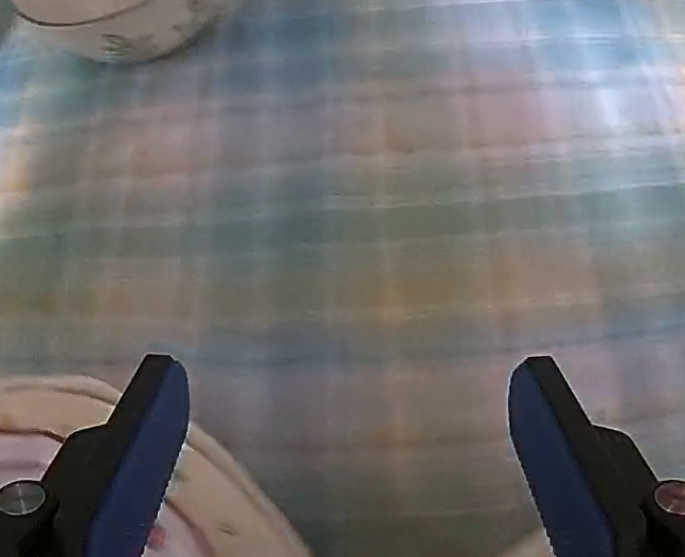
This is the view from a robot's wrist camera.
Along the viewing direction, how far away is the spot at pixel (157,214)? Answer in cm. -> 28.7 centimeters
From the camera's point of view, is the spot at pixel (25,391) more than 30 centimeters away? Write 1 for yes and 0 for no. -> 0
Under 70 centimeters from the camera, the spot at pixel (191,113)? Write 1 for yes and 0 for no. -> 1
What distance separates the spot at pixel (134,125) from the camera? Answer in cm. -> 30.9 centimeters
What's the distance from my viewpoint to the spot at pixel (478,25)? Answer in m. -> 0.310 meters
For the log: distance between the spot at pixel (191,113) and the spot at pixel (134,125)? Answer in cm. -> 3.0 centimeters
